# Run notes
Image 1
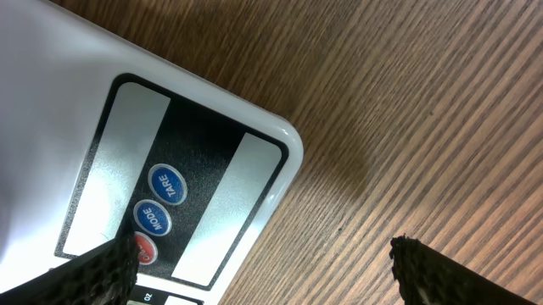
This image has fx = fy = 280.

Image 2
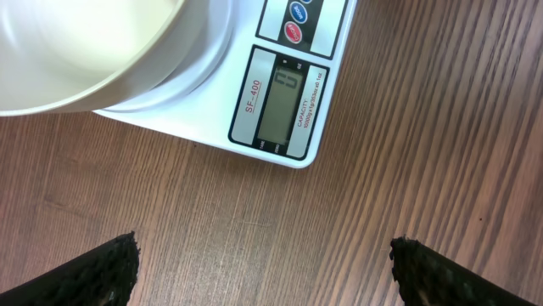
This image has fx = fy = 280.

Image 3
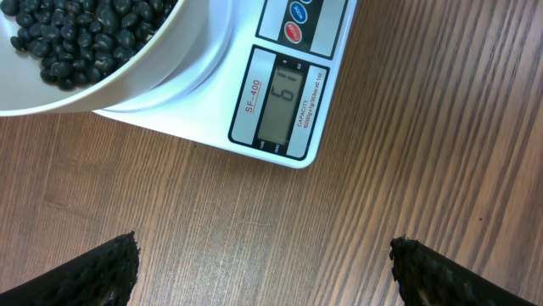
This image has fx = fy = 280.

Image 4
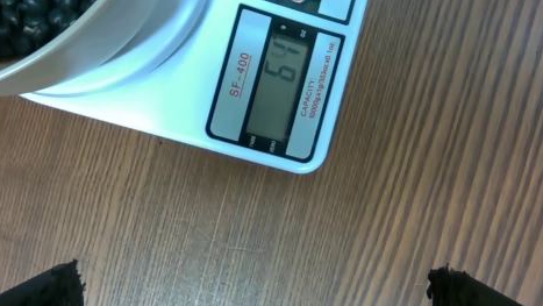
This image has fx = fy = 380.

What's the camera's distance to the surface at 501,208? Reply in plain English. The surface at 501,208 sits 20.6 cm from the camera.
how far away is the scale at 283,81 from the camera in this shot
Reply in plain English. The z-distance from the camera to the scale at 283,81 is 18.9 cm.
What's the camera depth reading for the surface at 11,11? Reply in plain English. The surface at 11,11 is at a depth of 15.9 cm.
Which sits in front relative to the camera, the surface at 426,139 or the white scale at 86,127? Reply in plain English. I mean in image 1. The nearer to the camera, of the surface at 426,139 and the white scale at 86,127, is the white scale at 86,127.
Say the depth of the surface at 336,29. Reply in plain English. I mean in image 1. The z-distance from the camera to the surface at 336,29 is 9.3 cm.
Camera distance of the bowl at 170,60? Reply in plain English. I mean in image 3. In camera coordinates, the bowl at 170,60 has a depth of 13.6 cm.
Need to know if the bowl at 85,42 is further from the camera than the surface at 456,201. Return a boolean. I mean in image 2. false
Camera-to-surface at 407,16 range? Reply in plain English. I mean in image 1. The camera sees the surface at 407,16 at a depth of 9.3 cm.
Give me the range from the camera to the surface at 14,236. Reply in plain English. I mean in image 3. Relative to the camera, the surface at 14,236 sits at a depth of 21.3 cm.
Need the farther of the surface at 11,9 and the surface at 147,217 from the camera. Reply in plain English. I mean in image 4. For the surface at 11,9 versus the surface at 147,217, the deeper object is the surface at 147,217.
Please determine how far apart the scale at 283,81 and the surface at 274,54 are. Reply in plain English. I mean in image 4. As the crow flies, the scale at 283,81 to the surface at 274,54 is 1.5 cm.
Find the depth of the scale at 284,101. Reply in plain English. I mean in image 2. The scale at 284,101 appears at a camera distance of 18.9 cm.
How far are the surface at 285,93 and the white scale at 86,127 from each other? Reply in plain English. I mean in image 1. The white scale at 86,127 lies at a distance from the surface at 285,93 of about 6.3 cm.
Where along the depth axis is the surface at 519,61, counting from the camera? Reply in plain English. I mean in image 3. The estimated depth of the surface at 519,61 from the camera is 20.3 cm.
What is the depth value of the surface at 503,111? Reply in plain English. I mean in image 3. The camera is separated from the surface at 503,111 by 20.3 cm.
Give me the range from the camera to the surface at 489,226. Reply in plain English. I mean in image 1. The distance from the camera to the surface at 489,226 is 12.5 cm.
